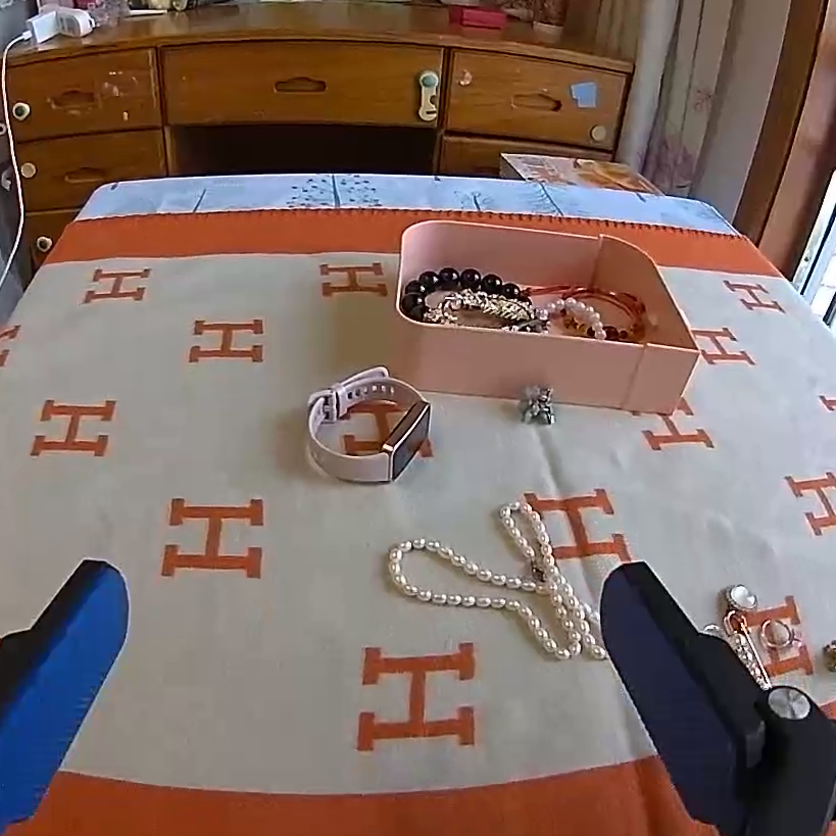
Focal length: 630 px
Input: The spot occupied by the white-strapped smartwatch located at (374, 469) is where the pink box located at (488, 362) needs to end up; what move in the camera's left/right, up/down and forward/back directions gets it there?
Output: Left 0.065 metres, then down 0.054 metres, then back 0.041 metres
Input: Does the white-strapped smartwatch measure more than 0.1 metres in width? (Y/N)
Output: N
